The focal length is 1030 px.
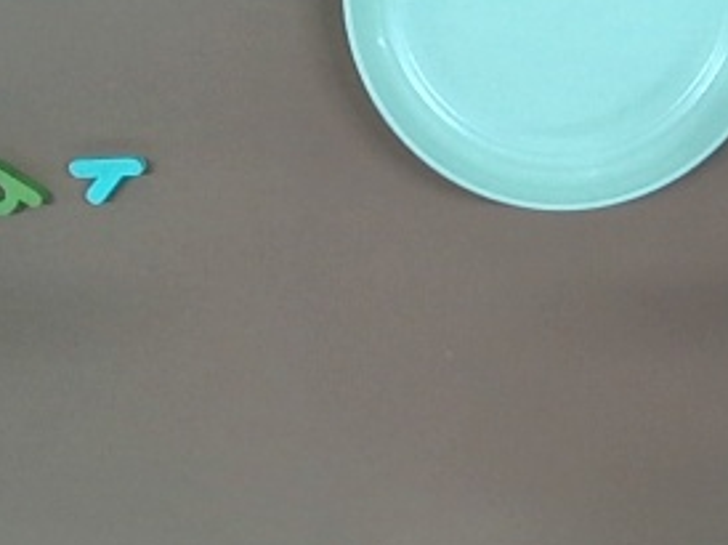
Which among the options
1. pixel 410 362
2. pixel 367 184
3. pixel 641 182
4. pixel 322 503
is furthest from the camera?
pixel 322 503

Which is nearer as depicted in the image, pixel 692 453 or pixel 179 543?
pixel 692 453

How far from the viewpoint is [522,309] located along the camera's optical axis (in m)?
0.528

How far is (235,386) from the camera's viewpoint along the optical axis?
56.0 cm

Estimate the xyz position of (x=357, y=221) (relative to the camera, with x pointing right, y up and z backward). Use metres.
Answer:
(-0.002, 0.025, -0.519)

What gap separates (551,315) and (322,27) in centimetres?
18.4

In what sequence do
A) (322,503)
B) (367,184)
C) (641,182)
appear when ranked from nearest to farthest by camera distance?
(641,182), (367,184), (322,503)

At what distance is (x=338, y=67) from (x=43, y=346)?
216 mm

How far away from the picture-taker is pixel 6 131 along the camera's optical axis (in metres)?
0.520

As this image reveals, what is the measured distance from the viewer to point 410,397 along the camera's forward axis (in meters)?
0.553

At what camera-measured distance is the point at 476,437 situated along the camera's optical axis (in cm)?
55.8

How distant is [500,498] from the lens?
0.571 m

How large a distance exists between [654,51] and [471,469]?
0.245 m

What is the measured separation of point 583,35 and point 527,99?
0.040 metres

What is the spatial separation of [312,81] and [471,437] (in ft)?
0.683

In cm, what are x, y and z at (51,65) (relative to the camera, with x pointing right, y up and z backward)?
(-14.5, 9.8, -50.6)

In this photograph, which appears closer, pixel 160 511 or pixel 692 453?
pixel 692 453

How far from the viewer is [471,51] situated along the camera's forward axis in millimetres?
478

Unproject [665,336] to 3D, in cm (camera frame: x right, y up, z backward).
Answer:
(15.8, -3.3, -52.5)

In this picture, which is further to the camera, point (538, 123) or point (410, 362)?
point (410, 362)

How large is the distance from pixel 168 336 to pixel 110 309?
3.2cm

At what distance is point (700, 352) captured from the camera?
1.728 ft

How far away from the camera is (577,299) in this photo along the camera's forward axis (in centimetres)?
52.3
